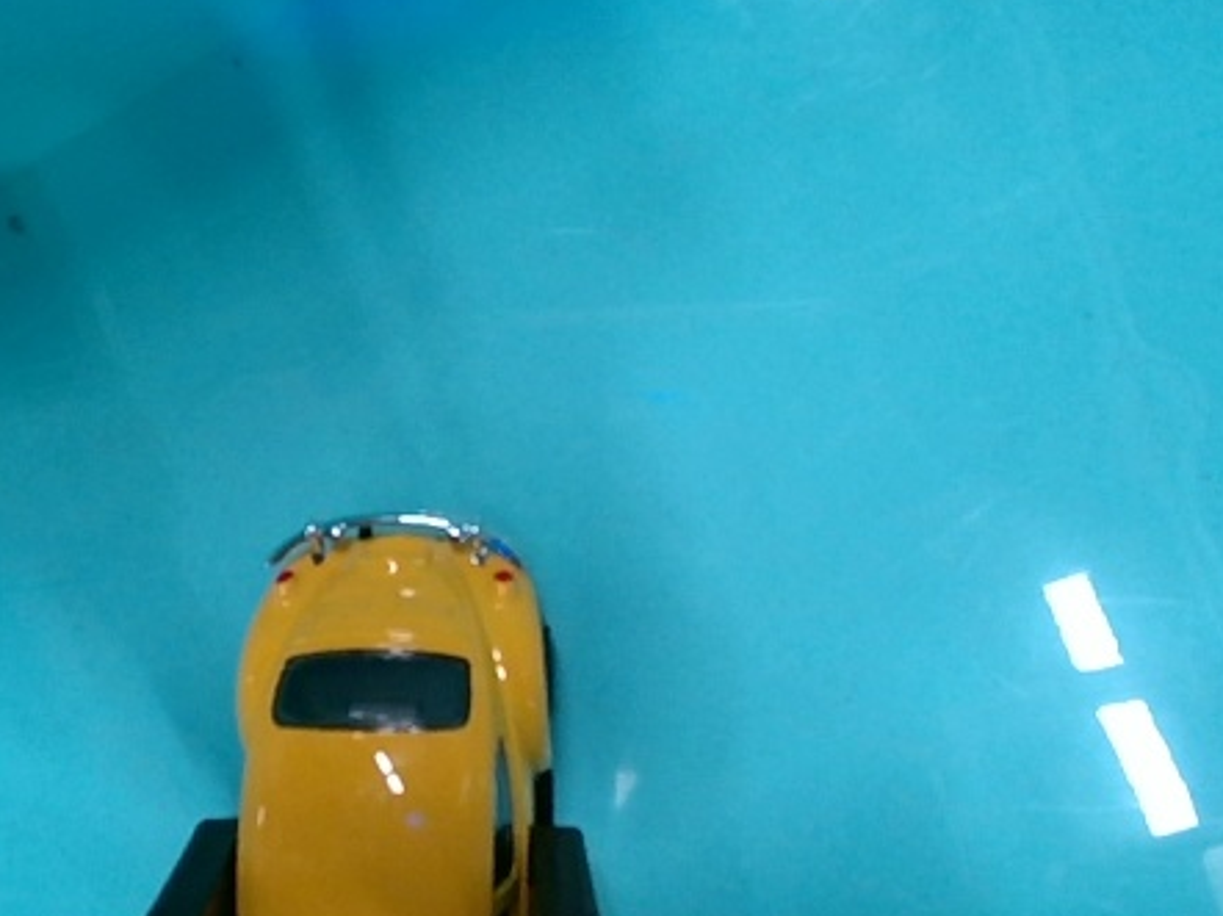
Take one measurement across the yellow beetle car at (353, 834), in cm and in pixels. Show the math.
True span ≈ 3.8 cm
Endpoints: (239, 834), (527, 834)
Span in pixels = 527 − 239 = 288 px
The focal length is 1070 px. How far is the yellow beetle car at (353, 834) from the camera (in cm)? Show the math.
Distance from the camera = focal length × true span ÷ span in pixels = 1070 × 3.8 ÷ 288 = 14.1 cm
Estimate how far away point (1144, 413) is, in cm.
14.8
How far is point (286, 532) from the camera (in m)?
0.18
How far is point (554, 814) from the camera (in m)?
0.17
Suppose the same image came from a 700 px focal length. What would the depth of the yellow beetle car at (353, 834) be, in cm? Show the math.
Distance from the camera = focal length × true span ÷ span in pixels = 700 × 3.8 ÷ 288 = 9.2 cm
